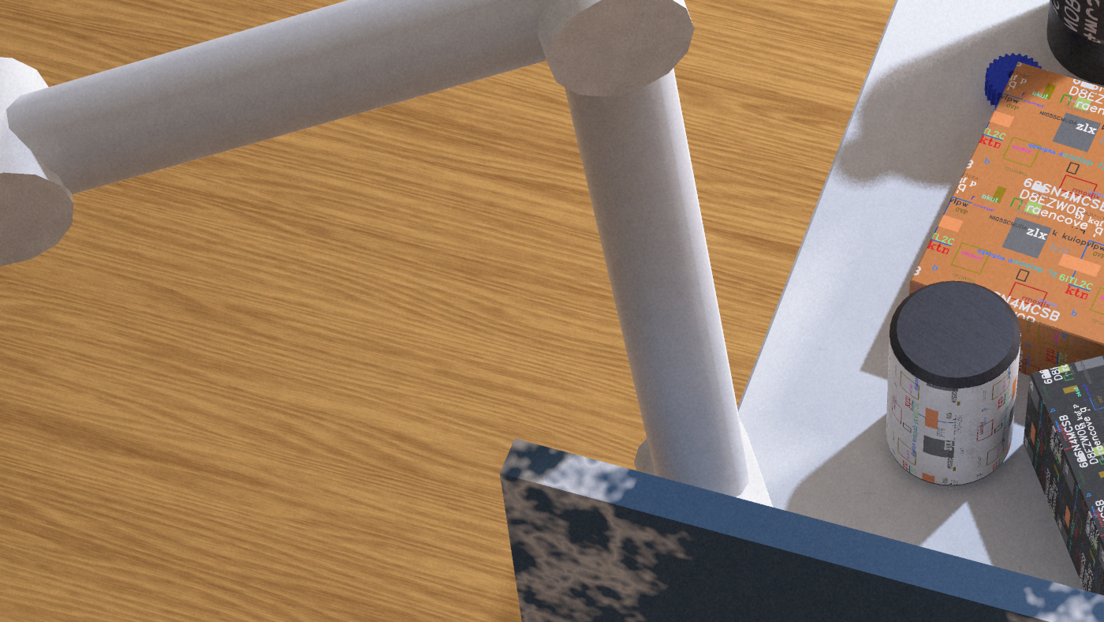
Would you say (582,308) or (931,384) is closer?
(931,384)

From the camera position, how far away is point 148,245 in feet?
9.285

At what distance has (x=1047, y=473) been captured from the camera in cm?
183.5

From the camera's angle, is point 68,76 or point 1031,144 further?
point 68,76

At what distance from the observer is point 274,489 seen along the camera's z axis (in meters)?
2.670

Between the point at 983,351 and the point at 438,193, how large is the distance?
1.120 meters

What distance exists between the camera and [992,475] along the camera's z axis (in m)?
1.865

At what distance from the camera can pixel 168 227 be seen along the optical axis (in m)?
2.840

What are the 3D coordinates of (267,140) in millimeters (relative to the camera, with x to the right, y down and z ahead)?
(-259, -155, 2891)

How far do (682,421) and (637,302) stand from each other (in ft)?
0.331

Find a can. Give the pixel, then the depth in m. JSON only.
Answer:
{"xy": [952, 382], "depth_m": 1.775}

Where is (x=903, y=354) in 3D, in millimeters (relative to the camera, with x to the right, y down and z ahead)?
(198, 24, 1787)

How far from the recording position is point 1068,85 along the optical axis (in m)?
1.959

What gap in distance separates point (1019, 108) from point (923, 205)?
0.086 m

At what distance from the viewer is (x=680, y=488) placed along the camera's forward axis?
144.4 cm

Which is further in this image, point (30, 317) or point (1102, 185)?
point (30, 317)

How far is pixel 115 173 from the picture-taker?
1336 mm

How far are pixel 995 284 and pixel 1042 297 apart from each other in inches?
1.14
